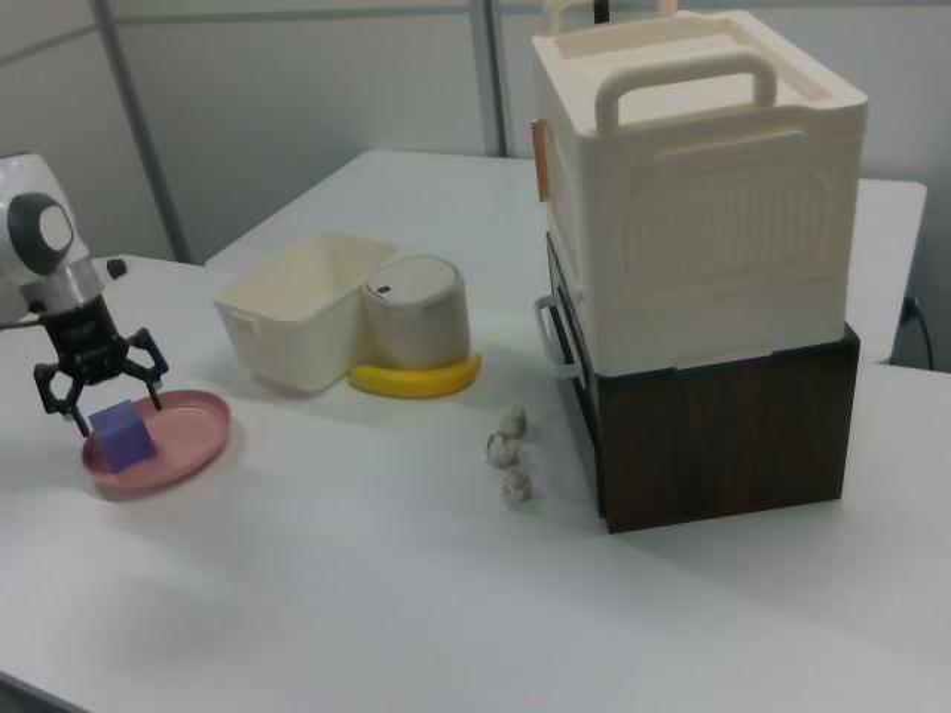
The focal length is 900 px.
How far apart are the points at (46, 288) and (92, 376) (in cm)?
13.1
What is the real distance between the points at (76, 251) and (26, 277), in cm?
10.6
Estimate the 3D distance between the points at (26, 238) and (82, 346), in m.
0.182
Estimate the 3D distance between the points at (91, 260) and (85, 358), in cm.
12.3
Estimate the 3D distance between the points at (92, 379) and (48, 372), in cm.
5.2
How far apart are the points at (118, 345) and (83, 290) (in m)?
0.088
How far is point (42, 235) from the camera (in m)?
0.957
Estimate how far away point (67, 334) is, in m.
1.077
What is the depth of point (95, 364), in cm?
112.2
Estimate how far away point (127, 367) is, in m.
1.132
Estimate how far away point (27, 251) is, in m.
0.945
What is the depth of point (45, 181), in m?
1.026
